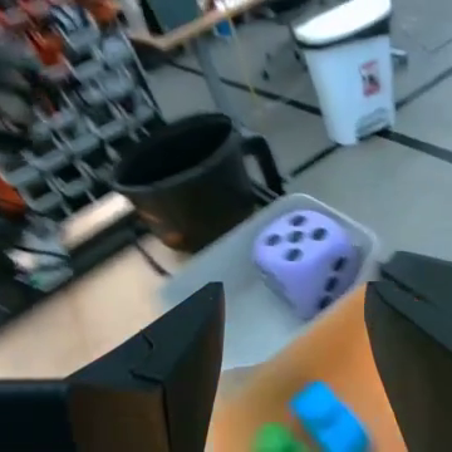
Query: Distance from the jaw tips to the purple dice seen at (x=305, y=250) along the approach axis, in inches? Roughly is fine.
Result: 10 in more.
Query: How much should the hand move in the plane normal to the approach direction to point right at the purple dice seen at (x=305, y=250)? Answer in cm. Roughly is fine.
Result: You'd move 4 cm right and 10 cm down.
